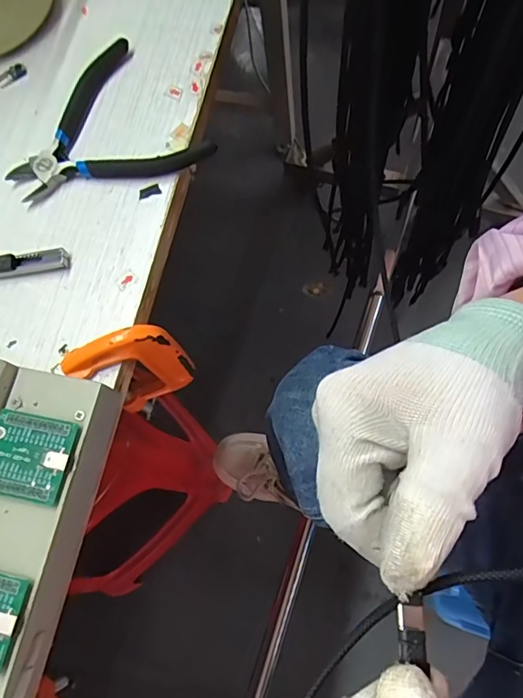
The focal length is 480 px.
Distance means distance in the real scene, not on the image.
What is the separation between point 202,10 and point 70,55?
0.314 ft

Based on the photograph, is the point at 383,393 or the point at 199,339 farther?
the point at 199,339

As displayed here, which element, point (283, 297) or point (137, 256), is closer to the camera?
point (137, 256)

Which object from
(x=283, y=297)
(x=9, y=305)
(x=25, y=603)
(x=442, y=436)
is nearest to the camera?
(x=442, y=436)

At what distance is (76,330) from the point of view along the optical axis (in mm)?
284

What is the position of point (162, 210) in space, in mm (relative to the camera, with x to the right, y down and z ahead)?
(-59, -83, 304)

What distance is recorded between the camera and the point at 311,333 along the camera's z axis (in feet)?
3.792

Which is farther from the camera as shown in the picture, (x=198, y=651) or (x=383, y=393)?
(x=198, y=651)

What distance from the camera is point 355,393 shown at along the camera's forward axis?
164 mm

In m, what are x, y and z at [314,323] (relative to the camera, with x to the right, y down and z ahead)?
(0.129, -0.059, 1.165)

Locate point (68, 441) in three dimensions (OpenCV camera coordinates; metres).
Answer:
(-0.091, 0.045, 0.232)

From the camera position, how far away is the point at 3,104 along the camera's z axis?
0.350 metres

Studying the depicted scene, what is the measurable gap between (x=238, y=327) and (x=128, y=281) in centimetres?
81.3

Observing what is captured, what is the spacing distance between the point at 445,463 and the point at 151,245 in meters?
0.218

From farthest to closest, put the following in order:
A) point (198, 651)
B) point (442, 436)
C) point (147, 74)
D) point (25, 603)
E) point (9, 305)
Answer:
point (198, 651), point (147, 74), point (9, 305), point (25, 603), point (442, 436)

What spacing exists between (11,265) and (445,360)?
252mm

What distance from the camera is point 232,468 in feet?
2.437

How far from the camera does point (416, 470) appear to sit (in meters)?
0.149

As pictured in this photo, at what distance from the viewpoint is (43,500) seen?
0.223m

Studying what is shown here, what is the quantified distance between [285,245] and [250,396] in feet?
1.195

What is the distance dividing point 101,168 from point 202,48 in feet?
0.368

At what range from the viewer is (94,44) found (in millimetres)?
354

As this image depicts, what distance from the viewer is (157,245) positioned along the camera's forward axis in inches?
11.78
